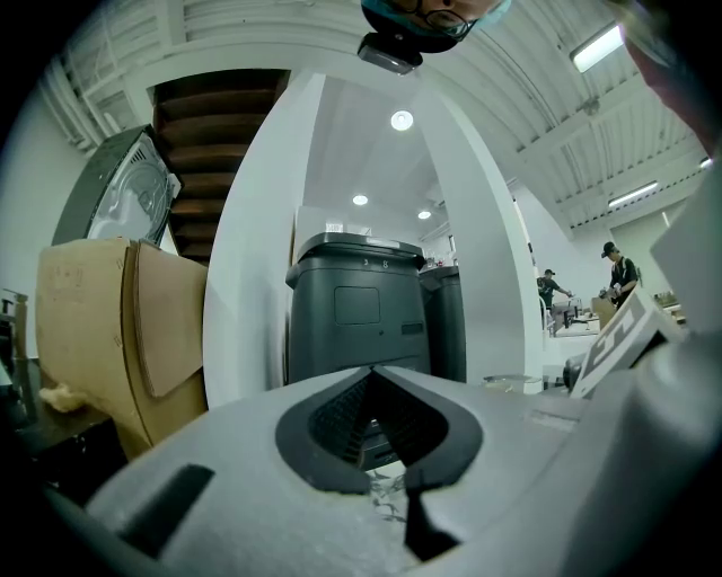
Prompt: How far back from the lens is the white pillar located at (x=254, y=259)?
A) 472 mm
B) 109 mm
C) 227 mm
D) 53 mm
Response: A

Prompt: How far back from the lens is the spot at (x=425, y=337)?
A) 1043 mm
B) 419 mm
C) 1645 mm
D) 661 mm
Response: D

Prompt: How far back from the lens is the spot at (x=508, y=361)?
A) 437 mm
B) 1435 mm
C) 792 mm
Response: A

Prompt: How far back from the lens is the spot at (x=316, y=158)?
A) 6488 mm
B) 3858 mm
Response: B

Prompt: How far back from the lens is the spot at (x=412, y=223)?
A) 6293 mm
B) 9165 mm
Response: A

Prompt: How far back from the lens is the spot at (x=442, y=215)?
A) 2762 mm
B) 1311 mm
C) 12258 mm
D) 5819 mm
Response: D

